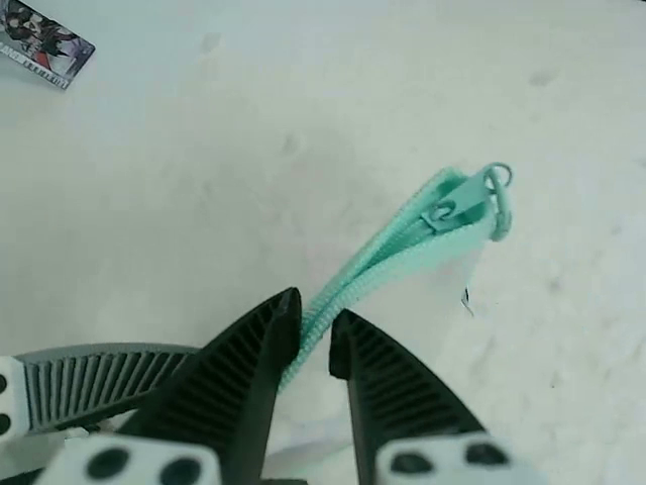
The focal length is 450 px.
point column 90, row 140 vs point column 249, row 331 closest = point column 249, row 331
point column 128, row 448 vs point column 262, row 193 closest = point column 128, row 448
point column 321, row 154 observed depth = 29.7 centimeters
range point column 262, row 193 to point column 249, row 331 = 19.5 centimeters
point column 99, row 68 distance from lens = 30.4 centimeters
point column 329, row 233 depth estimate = 29.4 centimeters
